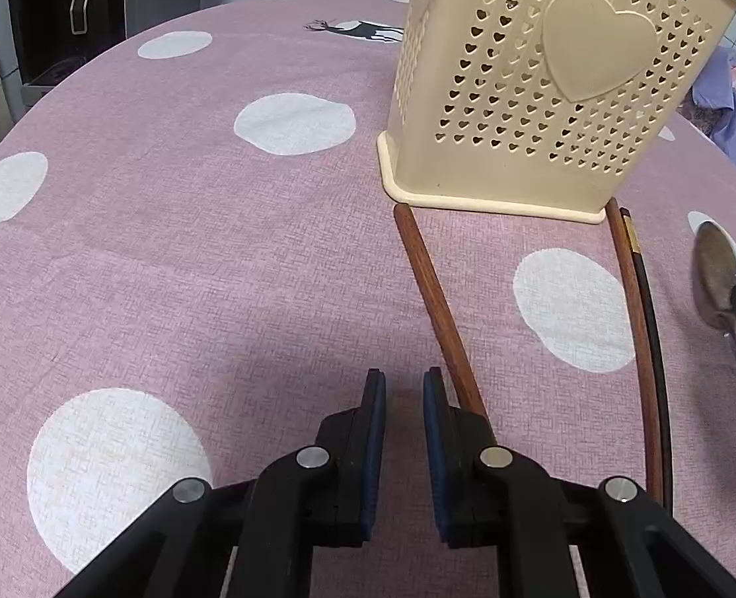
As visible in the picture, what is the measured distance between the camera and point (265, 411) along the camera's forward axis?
123 mm

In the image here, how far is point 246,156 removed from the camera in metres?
0.193

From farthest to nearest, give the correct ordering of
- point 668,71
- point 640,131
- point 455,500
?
1. point 640,131
2. point 668,71
3. point 455,500

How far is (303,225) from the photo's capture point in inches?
6.68

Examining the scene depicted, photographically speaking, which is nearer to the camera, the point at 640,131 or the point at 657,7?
the point at 657,7

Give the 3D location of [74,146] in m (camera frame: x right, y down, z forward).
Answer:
(-0.180, -0.088, 0.185)

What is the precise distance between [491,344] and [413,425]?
0.150ft

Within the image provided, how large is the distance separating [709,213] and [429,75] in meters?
0.293

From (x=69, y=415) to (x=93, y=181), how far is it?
125 mm

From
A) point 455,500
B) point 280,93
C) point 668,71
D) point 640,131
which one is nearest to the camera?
point 455,500

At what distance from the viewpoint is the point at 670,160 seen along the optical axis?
0.292m

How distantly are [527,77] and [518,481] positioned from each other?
0.472 ft

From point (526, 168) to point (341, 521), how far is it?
0.168 metres

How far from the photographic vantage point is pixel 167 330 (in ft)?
0.437

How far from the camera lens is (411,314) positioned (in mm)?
152

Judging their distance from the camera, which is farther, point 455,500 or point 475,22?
point 475,22

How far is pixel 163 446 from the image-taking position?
110mm

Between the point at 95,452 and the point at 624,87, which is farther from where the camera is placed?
the point at 624,87

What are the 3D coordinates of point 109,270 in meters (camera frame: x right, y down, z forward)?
(-0.108, -0.010, 0.143)

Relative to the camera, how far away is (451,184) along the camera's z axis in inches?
7.13

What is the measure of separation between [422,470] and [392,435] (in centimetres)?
1.5

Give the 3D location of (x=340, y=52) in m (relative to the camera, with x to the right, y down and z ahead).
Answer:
(-0.026, -0.201, 0.288)

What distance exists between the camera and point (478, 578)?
9.9cm
